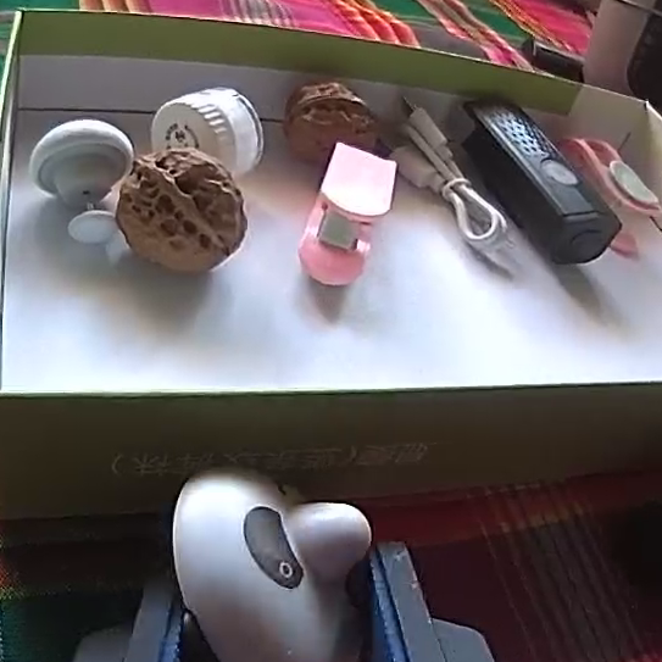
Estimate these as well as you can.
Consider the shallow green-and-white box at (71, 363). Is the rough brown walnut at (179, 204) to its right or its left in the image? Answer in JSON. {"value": "right"}
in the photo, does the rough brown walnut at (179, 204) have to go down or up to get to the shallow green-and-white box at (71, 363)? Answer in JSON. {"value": "down"}
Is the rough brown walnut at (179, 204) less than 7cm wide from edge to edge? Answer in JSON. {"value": true}
